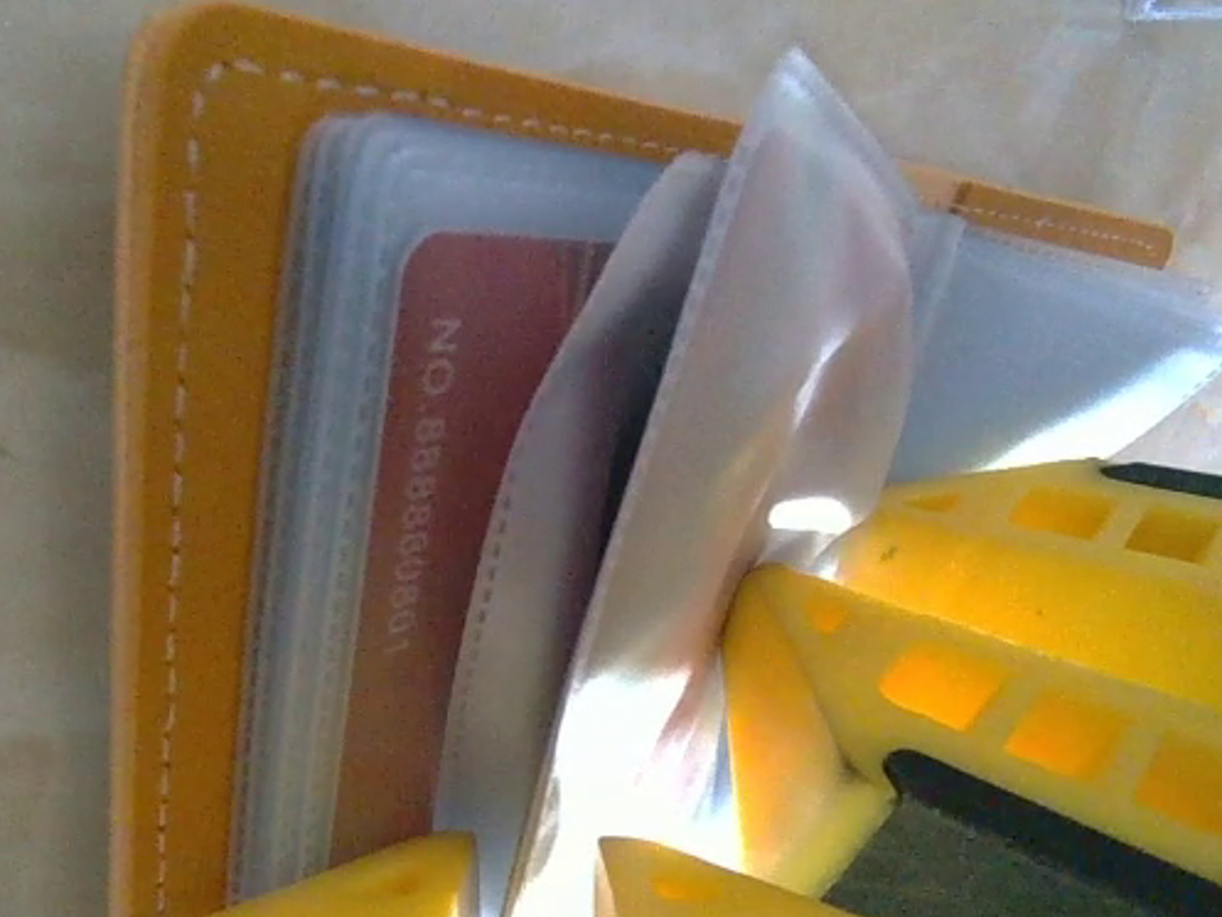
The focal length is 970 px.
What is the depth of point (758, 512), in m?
0.103
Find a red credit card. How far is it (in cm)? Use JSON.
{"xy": [488, 306], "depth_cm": 6.9}
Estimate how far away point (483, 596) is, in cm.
8.0
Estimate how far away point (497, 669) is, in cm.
8.6
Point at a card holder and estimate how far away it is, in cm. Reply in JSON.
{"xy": [232, 79], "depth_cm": 5.5}
